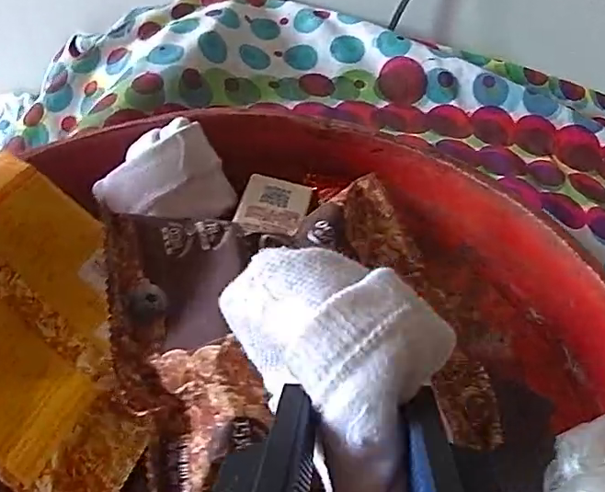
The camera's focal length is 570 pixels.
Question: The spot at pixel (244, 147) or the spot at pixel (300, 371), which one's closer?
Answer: spot at pixel (300, 371)

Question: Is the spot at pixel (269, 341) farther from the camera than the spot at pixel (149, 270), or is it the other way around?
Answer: spot at pixel (149, 270)

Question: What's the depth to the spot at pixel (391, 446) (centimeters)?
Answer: 10.0

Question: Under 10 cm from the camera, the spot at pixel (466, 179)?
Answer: No

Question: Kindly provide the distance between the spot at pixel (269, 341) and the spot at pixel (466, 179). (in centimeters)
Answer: 17.1

